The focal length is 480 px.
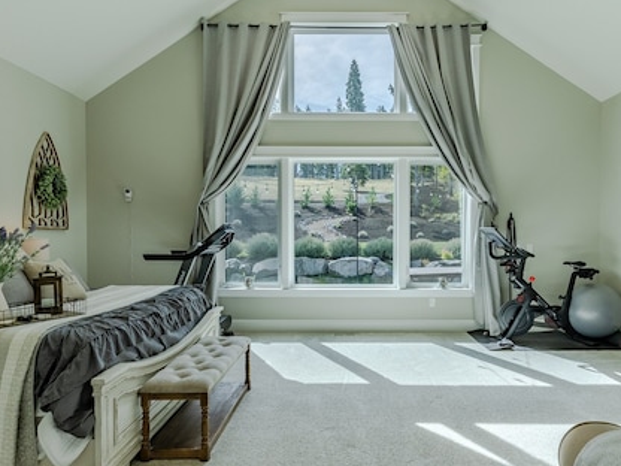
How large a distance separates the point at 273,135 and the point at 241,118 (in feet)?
1.48

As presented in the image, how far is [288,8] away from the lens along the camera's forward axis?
19.8 ft

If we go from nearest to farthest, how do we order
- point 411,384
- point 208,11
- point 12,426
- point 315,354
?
point 12,426 → point 411,384 → point 315,354 → point 208,11

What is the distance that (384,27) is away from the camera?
6027 mm

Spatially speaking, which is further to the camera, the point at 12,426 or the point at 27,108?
the point at 27,108

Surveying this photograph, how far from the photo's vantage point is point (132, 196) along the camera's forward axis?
6.18 metres

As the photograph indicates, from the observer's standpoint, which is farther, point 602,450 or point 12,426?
point 12,426

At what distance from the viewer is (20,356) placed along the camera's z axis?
231 centimetres

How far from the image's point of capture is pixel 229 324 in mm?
5726

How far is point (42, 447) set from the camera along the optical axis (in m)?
2.30

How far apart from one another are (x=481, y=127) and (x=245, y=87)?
118 inches

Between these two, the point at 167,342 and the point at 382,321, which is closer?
the point at 167,342

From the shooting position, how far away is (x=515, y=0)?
199 inches

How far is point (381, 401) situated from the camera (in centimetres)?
363

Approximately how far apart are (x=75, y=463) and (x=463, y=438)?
2186 mm

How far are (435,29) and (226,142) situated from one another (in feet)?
9.69

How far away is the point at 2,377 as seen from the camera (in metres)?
2.30

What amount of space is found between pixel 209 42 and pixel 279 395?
4.40m

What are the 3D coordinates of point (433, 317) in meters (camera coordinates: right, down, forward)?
(1.57, 1.07, 5.91)

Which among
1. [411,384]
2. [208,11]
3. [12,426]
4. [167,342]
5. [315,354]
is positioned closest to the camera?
[12,426]

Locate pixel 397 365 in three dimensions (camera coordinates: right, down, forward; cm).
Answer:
(85, 127, 452)

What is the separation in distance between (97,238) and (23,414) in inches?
167

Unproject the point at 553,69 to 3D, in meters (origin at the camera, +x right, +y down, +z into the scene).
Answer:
(3.04, -2.04, 5.74)
